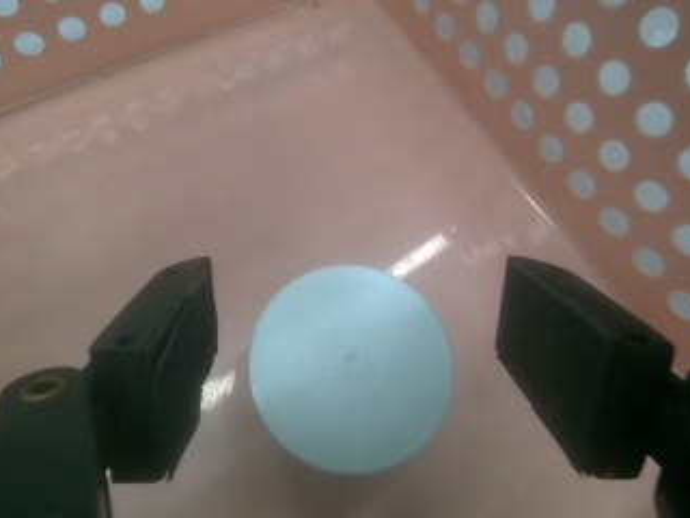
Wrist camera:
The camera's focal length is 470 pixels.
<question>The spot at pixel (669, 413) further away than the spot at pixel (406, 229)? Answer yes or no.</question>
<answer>no</answer>
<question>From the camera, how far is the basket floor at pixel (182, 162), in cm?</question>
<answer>16.6 cm</answer>
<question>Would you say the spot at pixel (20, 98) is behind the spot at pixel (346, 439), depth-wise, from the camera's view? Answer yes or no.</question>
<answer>yes</answer>
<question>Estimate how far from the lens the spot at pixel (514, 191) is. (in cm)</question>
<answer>17.3 cm</answer>
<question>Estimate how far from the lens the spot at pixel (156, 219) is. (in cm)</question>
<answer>15.8 cm</answer>
